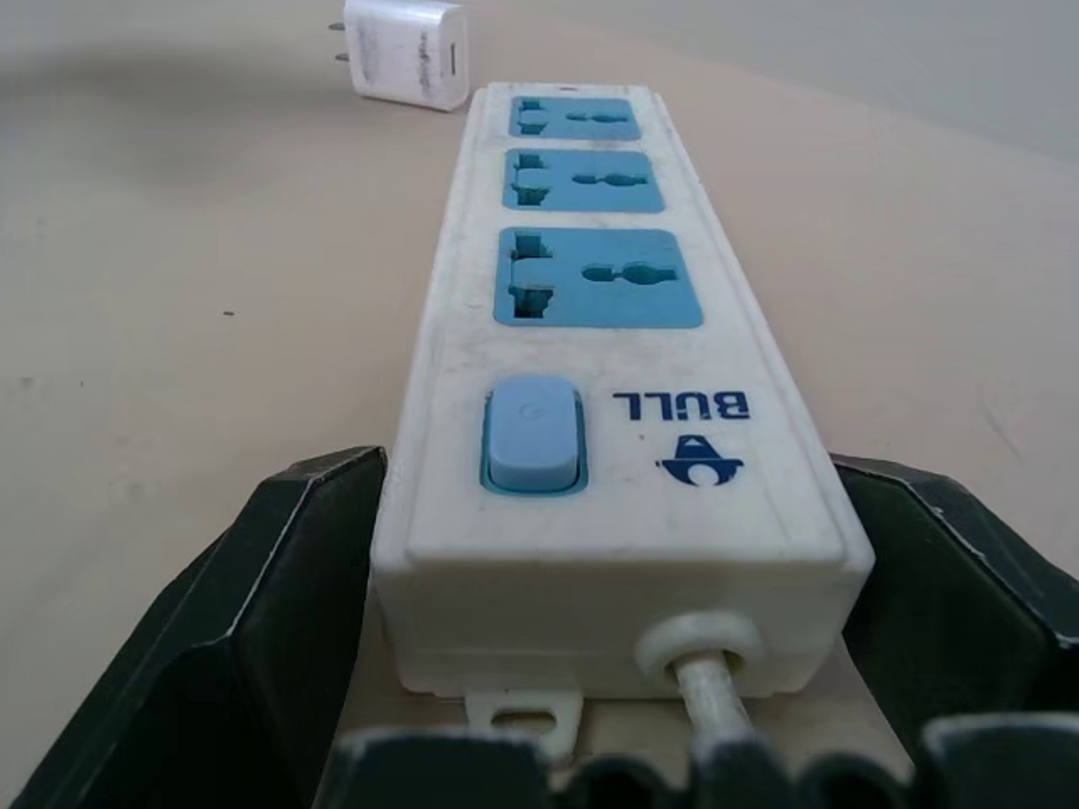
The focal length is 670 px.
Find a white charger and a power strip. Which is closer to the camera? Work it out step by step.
White charger: pixel (403, 54), depth ≈ 26.8 cm
Power strip: pixel (607, 420), depth ≈ 8.3 cm
Depths: 8.3 < 26.8
Answer: power strip
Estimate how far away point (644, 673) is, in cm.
7.9
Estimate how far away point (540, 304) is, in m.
0.108
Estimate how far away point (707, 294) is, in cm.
10.7
